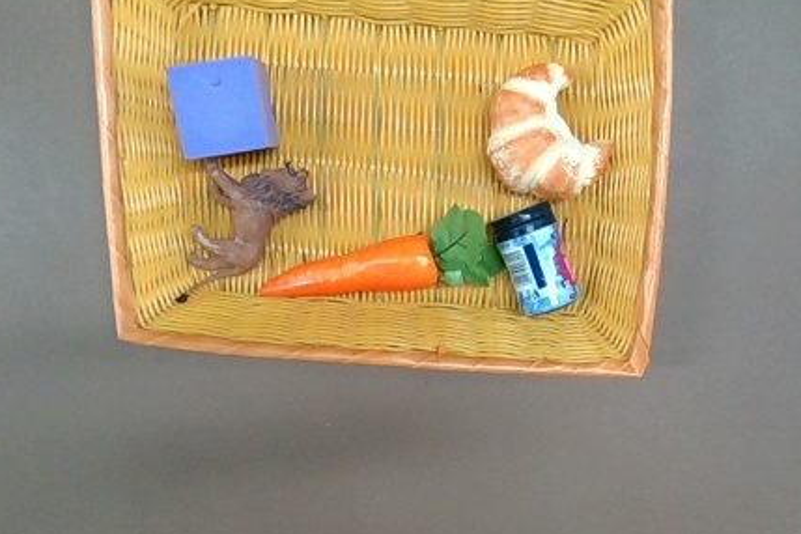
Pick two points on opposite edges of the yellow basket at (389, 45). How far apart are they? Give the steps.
Actual size ≈ 39.4 cm
Opposite edges: (102, 135), (664, 171)
Size in the image = √((664 − 102)² + (171 − 135)²) = 563 px
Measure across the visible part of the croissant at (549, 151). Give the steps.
Actual size ≈ 9.5 cm
Opposite edges: (506, 82), (576, 193)
Size in the image = √((576 − 506)² + (193 − 82)²) = 131 px
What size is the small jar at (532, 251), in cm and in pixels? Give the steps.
Actual size ≈ 7.6 cm
Opposite edges: (519, 212), (552, 309)
Size in the image = √((552 − 519)² + (309 − 212)²) = 102 px
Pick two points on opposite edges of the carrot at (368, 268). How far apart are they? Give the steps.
Actual size ≈ 13.6 cm
Opposite edges: (266, 283), (432, 259)
Size in the image = √((432 − 266)² + (283 − 259)²) = 168 px
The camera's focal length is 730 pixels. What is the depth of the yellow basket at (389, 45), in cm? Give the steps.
Distance = focal length × actual size / size in the image = 730 × 39.4 / 563 = 51.1 cm
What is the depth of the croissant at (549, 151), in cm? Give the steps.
Distance = focal length × actual size / size in the image = 730 × 9.5 / 131 = 52.9 cm
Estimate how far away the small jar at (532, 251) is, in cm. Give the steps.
Distance = focal length × actual size / size in the image = 730 × 7.6 / 102 = 54.4 cm
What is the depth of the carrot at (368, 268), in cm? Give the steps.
Distance = focal length × actual size / size in the image = 730 × 13.6 / 168 = 59.1 cm
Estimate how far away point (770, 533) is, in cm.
62.1
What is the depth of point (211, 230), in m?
0.572
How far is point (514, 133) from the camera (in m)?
0.522
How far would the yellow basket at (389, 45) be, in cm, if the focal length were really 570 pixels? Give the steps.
Distance = focal length × actual size / size in the image = 570 × 39.4 / 563 = 39.9 cm
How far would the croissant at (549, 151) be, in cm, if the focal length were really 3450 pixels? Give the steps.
Distance = focal length × actual size / size in the image = 3450 × 9.5 / 131 = 250.2 cm
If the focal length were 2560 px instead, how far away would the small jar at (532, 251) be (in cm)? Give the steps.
Distance = focal length × actual size / size in the image = 2560 × 7.6 / 102 = 190.7 cm
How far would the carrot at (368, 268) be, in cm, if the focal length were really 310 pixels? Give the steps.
Distance = focal length × actual size / size in the image = 310 × 13.6 / 168 = 25.1 cm
